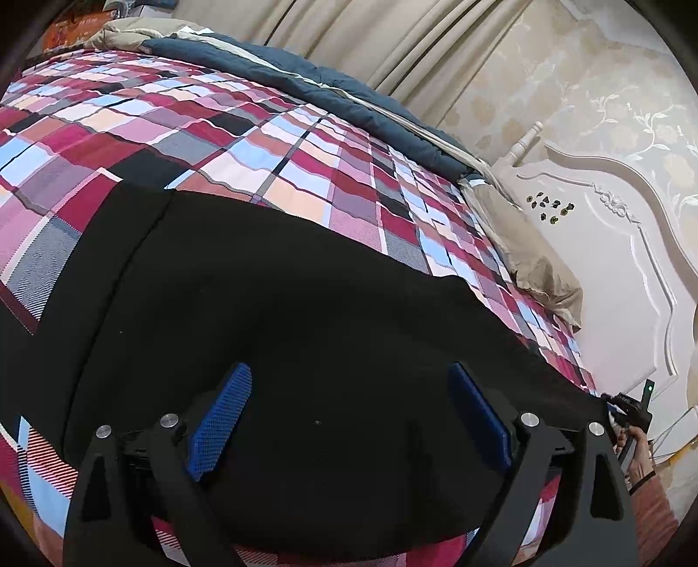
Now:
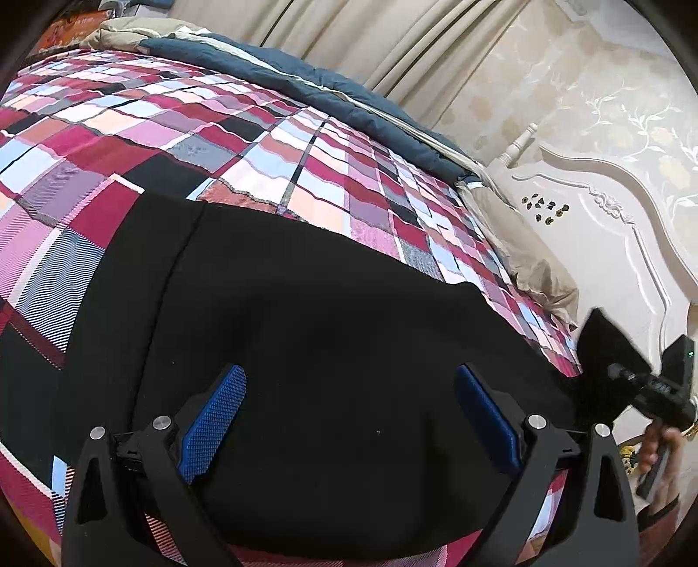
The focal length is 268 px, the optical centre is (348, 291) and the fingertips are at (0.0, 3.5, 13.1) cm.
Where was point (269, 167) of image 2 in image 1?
[253, 160]
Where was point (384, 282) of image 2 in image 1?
[367, 276]
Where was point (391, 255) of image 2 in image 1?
[372, 246]
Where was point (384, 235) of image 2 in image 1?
[368, 226]
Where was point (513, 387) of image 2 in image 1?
[505, 385]
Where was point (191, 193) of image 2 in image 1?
[169, 184]
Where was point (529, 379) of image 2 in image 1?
[522, 378]
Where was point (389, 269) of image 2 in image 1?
[371, 261]
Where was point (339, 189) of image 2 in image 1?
[325, 181]
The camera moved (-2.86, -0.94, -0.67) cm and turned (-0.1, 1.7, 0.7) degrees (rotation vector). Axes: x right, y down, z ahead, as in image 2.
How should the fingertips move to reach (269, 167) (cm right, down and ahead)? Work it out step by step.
Match in image 1: (253, 160)
Lens distortion: too large to triangulate
Depth by eye: about 25.5 cm
Right of the camera: about -8.4 cm
Down from the camera: about -13.2 cm
From the fingertips = (right, down, depth) - fingertips = (-8.4, -13.2, 25.5) - (0.0, 3.5, 13.1) = (-8.4, -16.7, 12.4) cm
Would the fingertips close on that exact spot? no
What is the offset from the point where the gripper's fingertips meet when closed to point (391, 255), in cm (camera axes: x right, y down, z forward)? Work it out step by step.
Match in image 1: (372, 246)
Lens distortion: small
With the camera's turn undone = (372, 246) rotated by (0.1, -1.7, -0.7) degrees = (363, 245)
Shift in x = 363 - 391 = -28 px
Pixels from centre = 363 - 348 = 15 px
Depth = (focal length * move right - pixels from centre * move ahead) / shift = (268 * (-2.86) - 15 * (-0.67)) / (-28) = (-766.48 - (-10.05)) / (-28) = -756.43 / (-28) = 27.0 cm
Right of the camera = (x - centre x) * depth / focal length = (391 - 348) * 27.0 / 268 = 4.3 cm
Down from the camera = (y - centre y) * depth / focal length = (255 - 291) * 27.0 / 268 = -3.6 cm
From the fingertips = (right, down, depth) - fingertips = (4.3, -3.6, 27.0) - (0.0, 3.5, 13.1) = (4.3, -7.1, 13.9) cm
Would the fingertips close on that exact spot? no
